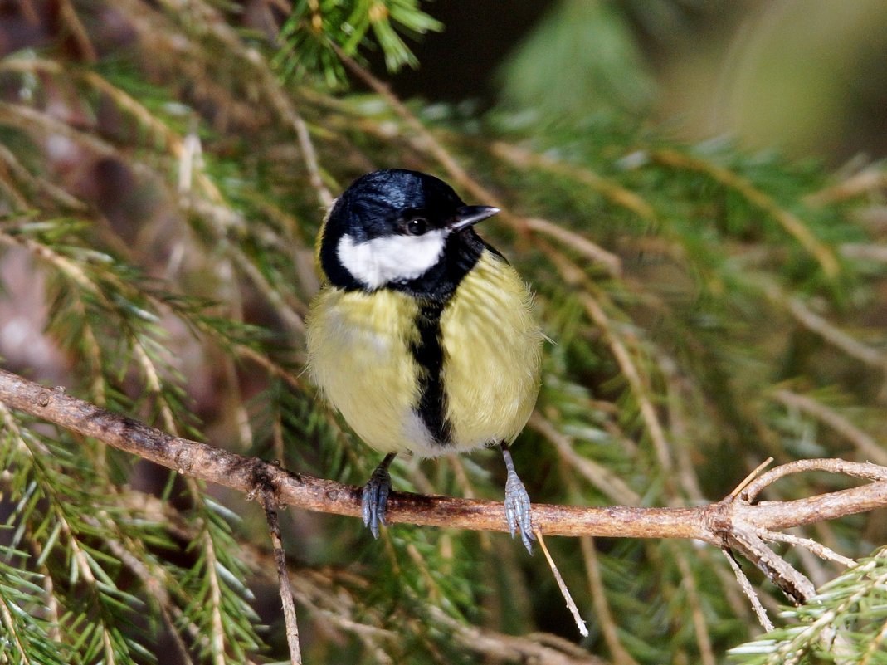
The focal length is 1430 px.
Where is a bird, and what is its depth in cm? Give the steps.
Pixel: (423, 331)
Endpoints: (375, 171), (529, 550)
Size in the image = √((529 − 375)² + (550 − 171)²) = 409 px
Actual size ≈ 8.5 cm
Distance from the camera = focal length × actual size ÷ size in the image = 1430 × 8.5 ÷ 409 = 29.7 cm
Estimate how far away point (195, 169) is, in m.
0.32
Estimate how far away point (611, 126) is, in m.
0.36
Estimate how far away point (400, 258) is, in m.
0.30
